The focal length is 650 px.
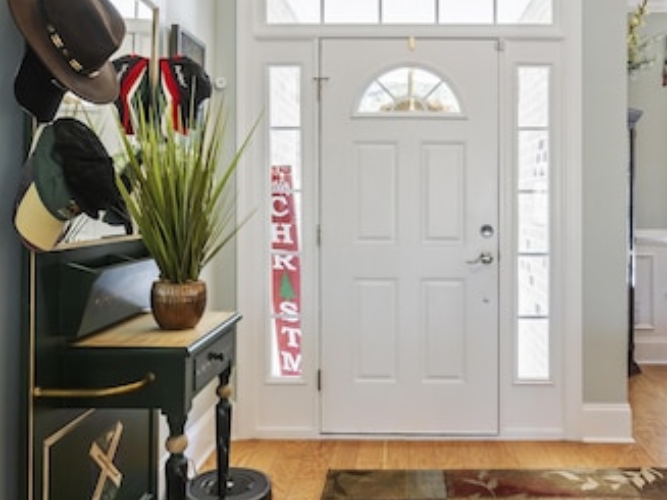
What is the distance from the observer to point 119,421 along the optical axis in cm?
216

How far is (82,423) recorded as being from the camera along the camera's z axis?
193cm

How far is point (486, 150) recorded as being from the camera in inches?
128

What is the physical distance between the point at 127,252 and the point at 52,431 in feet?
2.03

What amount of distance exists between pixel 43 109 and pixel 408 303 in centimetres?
215

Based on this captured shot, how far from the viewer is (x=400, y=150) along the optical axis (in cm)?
330

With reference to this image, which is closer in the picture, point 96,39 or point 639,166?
point 96,39

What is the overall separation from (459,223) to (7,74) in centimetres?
222

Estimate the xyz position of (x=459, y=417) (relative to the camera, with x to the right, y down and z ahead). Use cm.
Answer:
(67, 87, 338)

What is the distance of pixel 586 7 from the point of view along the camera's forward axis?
3.12 m

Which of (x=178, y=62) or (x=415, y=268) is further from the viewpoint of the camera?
(x=415, y=268)

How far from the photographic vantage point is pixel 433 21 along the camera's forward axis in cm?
324

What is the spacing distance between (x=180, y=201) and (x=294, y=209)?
1.53 m

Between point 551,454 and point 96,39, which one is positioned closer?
point 96,39

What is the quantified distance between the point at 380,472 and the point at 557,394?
104cm

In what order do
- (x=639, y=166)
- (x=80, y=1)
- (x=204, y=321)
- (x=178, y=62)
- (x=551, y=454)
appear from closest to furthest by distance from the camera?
(x=80, y=1), (x=204, y=321), (x=178, y=62), (x=551, y=454), (x=639, y=166)

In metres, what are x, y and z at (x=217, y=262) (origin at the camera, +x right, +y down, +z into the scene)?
(-0.58, 0.05, 3.41)

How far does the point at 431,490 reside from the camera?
279 centimetres

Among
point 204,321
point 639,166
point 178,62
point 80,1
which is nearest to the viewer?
point 80,1

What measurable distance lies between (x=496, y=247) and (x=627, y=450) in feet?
3.92

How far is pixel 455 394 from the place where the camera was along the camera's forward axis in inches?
133

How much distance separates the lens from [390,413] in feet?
11.2

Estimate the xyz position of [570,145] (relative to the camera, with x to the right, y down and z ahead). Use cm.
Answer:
(122, -53, 318)
